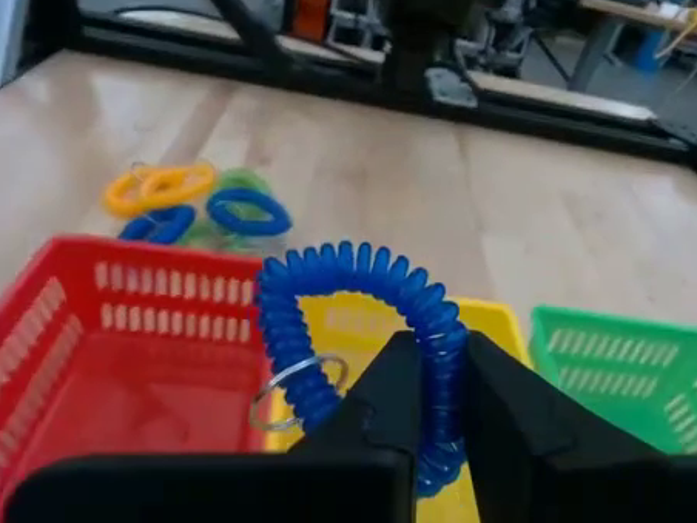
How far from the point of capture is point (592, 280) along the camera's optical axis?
366mm

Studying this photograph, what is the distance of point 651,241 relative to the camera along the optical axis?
0.422 metres

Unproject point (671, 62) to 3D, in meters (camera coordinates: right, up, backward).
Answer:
(2.724, 1.679, -3.992)

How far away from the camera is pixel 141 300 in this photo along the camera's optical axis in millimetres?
256

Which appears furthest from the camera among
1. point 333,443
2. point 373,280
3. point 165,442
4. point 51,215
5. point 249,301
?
point 51,215

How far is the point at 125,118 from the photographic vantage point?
0.442 meters

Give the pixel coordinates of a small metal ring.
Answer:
[296,391]

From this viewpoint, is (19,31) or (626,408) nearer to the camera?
(626,408)

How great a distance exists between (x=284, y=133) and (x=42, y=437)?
1.041 feet

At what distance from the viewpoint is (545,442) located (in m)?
0.059

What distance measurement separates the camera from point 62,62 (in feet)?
1.656

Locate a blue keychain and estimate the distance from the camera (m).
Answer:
(353, 320), 0.248 m

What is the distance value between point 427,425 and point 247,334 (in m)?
0.187

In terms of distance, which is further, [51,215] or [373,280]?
[51,215]

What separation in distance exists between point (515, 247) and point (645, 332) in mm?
143

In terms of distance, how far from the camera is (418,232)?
0.380 meters

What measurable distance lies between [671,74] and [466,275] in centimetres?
448.4

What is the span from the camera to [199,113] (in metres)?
0.470

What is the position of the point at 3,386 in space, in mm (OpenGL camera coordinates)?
(-134, -49, -206)
